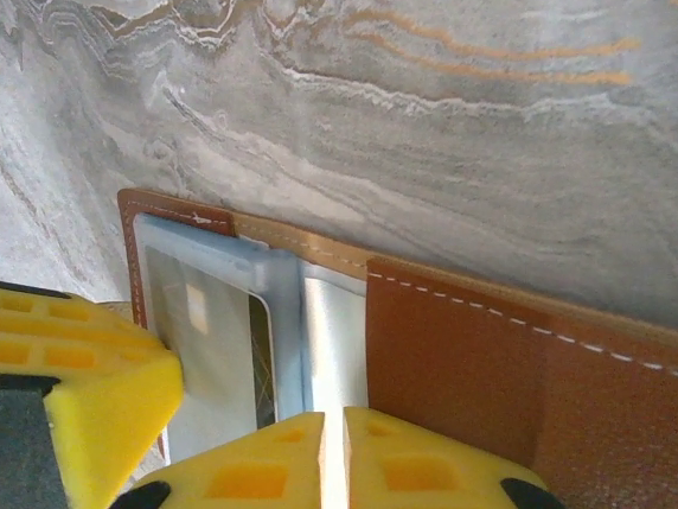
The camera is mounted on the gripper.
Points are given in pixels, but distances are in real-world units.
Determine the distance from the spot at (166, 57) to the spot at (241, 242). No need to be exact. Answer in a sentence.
The distance of the spot at (166, 57) from the spot at (241, 242) is about 5 centimetres.
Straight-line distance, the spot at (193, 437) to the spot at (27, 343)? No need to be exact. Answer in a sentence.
The spot at (193, 437) and the spot at (27, 343) sit about 5 centimetres from each other.
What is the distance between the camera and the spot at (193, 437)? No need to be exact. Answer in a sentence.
The depth of the spot at (193, 437) is 13 centimetres.
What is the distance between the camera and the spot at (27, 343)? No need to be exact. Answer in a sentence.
From the viewpoint of this photo, the spot at (27, 343) is 10 centimetres away.
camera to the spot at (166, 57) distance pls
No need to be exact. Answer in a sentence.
From the viewpoint of this photo, the spot at (166, 57) is 11 centimetres away.
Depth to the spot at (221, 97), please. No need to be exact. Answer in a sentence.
Relative to the camera, the spot at (221, 97) sits at a depth of 10 centimetres.
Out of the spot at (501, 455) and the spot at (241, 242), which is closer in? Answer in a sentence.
When the spot at (501, 455) and the spot at (241, 242) are compared by distance to the camera, the closer is the spot at (501, 455).
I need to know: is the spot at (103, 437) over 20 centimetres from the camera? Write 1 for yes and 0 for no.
0
